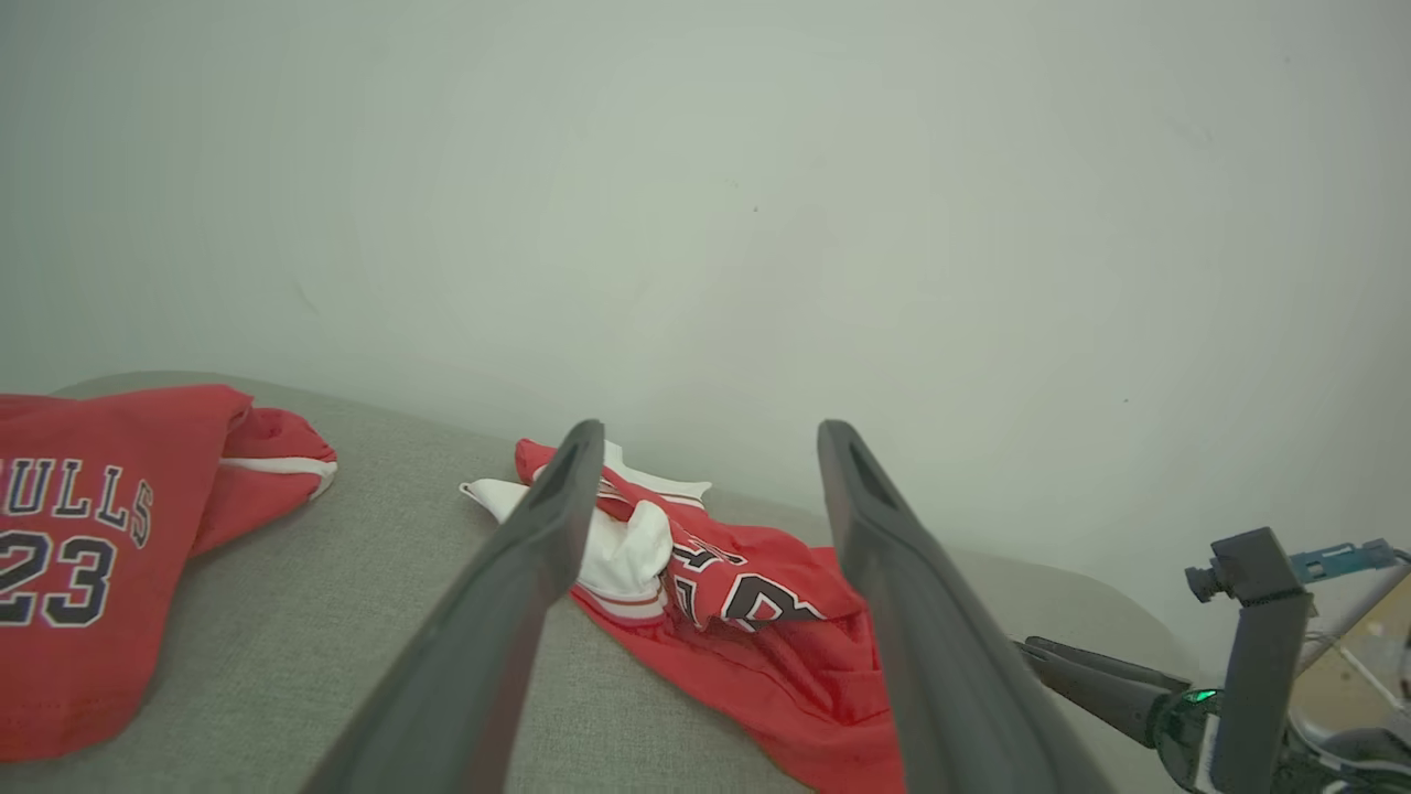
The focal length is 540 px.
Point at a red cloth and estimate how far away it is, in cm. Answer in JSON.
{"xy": [762, 643], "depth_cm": 30.4}
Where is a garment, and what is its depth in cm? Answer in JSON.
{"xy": [144, 472], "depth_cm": 20.8}
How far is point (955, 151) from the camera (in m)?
0.53
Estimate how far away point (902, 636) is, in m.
0.06
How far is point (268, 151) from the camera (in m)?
0.47
